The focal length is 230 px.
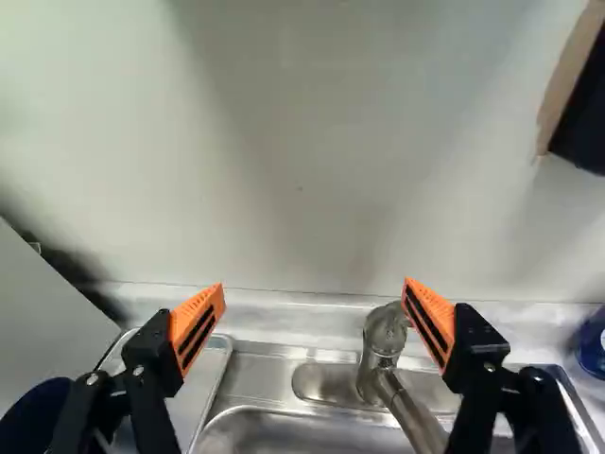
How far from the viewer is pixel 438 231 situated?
290mm

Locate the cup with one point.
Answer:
(37,416)

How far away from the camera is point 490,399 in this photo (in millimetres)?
91

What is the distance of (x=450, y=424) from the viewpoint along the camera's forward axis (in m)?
0.319

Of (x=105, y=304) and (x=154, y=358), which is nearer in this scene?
(x=154, y=358)

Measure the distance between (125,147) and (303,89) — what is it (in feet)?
0.732

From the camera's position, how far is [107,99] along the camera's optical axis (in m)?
0.232

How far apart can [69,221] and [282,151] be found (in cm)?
38.9

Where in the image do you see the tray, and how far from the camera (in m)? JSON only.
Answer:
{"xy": [215, 369], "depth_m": 0.395}

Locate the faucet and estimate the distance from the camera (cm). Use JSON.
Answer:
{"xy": [384, 342], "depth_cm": 24.7}

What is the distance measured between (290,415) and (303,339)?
119 millimetres

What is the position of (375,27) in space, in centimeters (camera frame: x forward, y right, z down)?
(17.5, 5.0, -16.3)

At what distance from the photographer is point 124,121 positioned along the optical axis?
24.5cm

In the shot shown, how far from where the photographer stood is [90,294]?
45.7 cm

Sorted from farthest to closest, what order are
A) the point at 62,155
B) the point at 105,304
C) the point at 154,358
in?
1. the point at 105,304
2. the point at 62,155
3. the point at 154,358

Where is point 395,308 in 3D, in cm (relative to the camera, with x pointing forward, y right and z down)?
(22.9, 8.5, 7.5)

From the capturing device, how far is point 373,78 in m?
0.196

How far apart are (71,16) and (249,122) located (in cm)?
17.7

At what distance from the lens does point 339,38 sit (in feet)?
0.595

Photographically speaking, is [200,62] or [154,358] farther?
[200,62]
